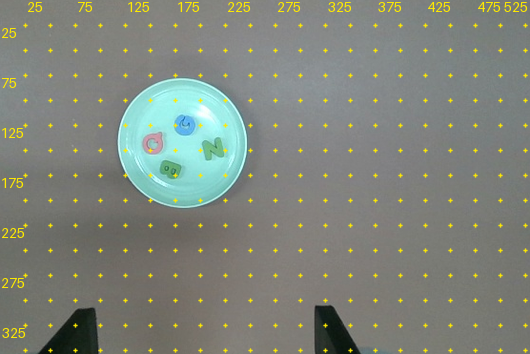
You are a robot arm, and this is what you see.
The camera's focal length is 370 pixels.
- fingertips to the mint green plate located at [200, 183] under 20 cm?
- No.
